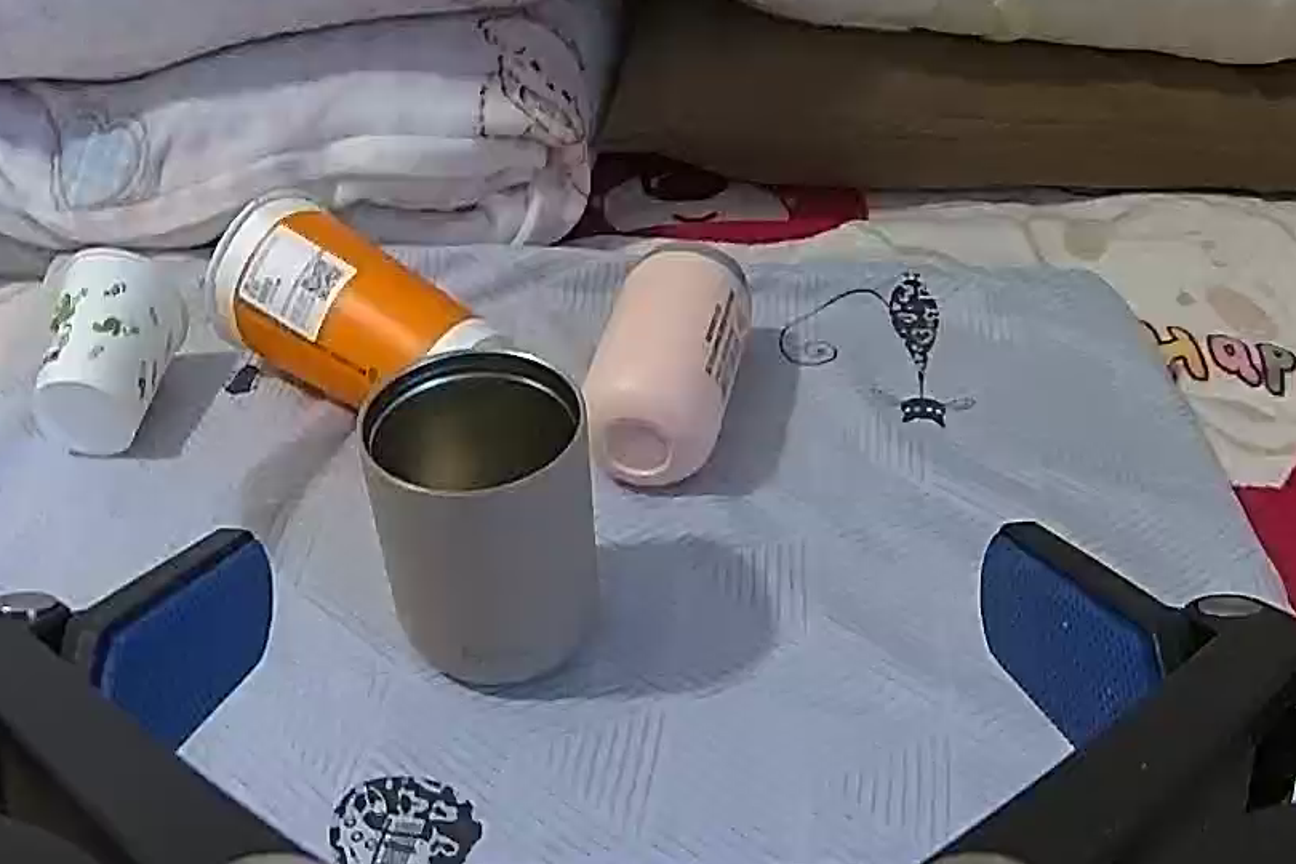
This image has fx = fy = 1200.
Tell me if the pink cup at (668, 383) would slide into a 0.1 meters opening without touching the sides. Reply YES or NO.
YES.

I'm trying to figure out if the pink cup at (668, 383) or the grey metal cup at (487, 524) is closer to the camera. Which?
The grey metal cup.

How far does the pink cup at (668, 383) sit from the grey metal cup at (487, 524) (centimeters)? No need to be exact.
About 14 centimeters.

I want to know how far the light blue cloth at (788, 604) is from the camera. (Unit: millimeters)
About 444 millimeters.

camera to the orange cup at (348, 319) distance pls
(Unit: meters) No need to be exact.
About 0.51 meters.

